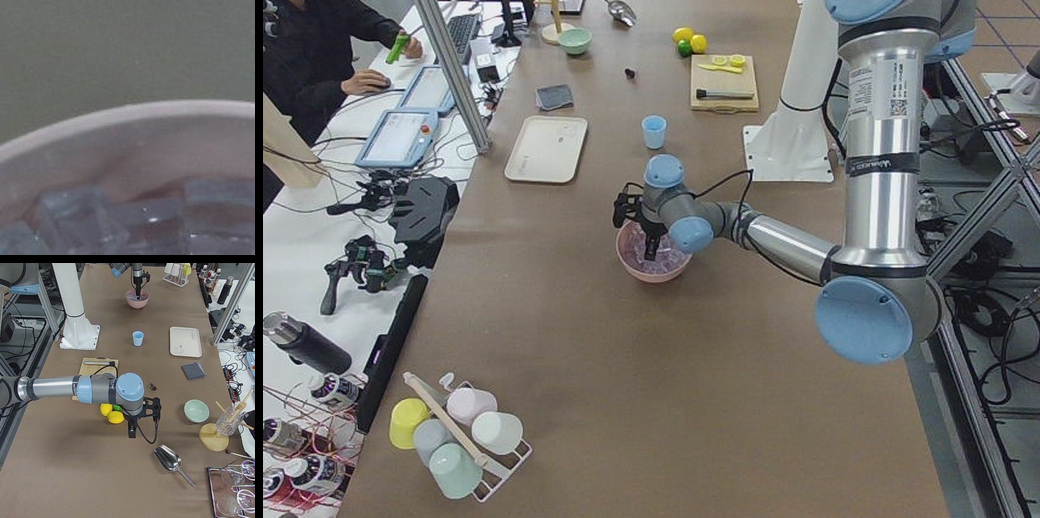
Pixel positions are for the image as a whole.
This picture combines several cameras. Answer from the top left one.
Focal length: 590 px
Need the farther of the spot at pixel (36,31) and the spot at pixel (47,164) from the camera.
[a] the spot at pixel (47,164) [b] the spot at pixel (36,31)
[b]

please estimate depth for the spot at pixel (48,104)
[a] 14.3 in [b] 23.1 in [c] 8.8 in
[c]

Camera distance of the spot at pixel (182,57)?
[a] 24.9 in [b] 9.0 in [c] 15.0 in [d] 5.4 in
[b]

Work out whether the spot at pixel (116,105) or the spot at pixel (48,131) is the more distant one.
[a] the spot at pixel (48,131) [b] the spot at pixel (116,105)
[b]

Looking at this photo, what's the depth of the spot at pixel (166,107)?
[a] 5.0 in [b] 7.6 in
[a]

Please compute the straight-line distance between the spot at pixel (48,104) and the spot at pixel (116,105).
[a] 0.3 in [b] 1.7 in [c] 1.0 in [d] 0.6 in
[c]

